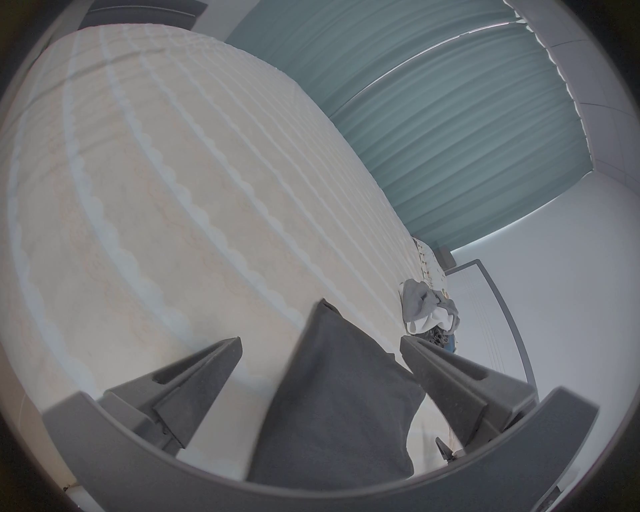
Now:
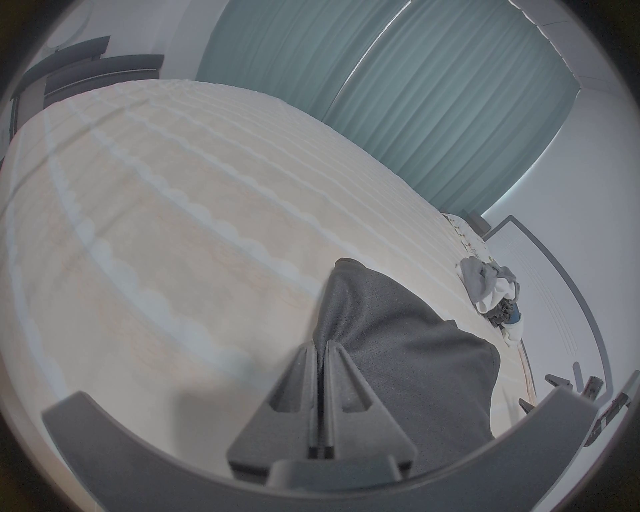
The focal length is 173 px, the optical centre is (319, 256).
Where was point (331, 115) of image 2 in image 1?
[340, 114]
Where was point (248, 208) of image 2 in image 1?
[195, 164]
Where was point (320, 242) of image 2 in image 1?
[245, 209]
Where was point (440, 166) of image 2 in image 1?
[426, 195]
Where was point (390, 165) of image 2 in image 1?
[380, 179]
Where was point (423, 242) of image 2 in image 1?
[370, 250]
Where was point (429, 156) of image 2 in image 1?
[419, 182]
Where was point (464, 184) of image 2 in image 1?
[444, 218]
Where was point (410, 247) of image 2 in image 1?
[350, 248]
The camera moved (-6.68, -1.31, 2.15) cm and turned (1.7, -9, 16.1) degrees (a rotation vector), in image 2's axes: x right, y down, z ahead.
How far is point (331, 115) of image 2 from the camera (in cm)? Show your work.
Same point in image 1: (340, 114)
Lens distortion: too large to triangulate
Depth ≈ 120.2 cm
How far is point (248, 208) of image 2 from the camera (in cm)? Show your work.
Same point in image 1: (195, 164)
Lens distortion: too large to triangulate
Depth ≈ 15.5 cm
